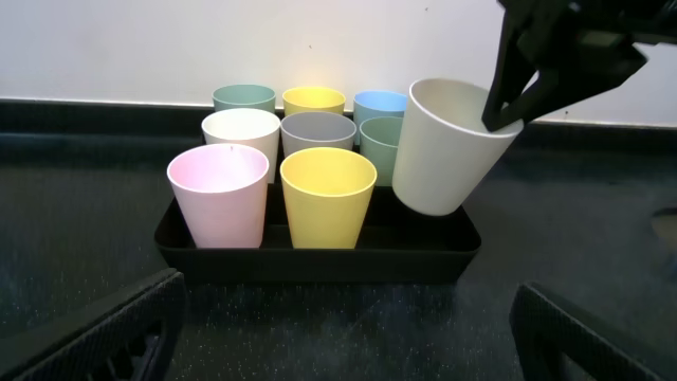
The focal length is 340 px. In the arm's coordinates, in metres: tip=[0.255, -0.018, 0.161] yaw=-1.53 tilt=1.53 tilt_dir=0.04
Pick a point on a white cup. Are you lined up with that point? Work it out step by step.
White cup: at (450, 148)
Going straight down, the gripper lands: below the picture
Gap right in the picture ≈ 0.065 m
Gap up in the picture ≈ 0.137 m
Picture right, in the arm's axes = (cos(yaw), sin(yaw)) = (cos(-1.53), sin(-1.53)) = (0.041, -0.999)
Picture up, in the arm's axes = (-sin(yaw), cos(yaw)) = (0.999, 0.041)
Move = gap right × picture right + gap up × picture up = 0.065 × (0.041, -0.999) + 0.137 × (0.999, 0.041) = (0.140, -0.059) m
Target = tip + move = (0.255, -0.018) + (0.140, -0.059) = (0.395, -0.077) m
Length of the move = √(0.140² + (-0.059)²) = 0.152 m
Lined up (within 0.02 m)? 0.152 ≥ 0.02, so no
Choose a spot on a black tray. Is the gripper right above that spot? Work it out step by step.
Black tray: at (316, 259)
Going straight down, the gripper lands: below the picture
Gap right in the picture ≈ -0.014 m
Gap up in the picture ≈ 0.139 m
Picture right, in the arm's axes = (cos(yaw), sin(yaw)) = (cos(-1.53), sin(-1.53)) = (0.041, -0.999)
Picture up, in the arm's axes = (-sin(yaw), cos(yaw)) = (0.999, 0.041)
Move = gap right × picture right + gap up × picture up = -0.014 × (0.041, -0.999) + 0.139 × (0.999, 0.041) = (0.138, 0.020) m
Target = tip + move = (0.255, -0.018) + (0.138, 0.020) = (0.393, 0.002) m
Length of the move = √(0.138² + 0.020²) = 0.139 m
Lined up (within 0.02 m)? 0.139 ≥ 0.02, so no
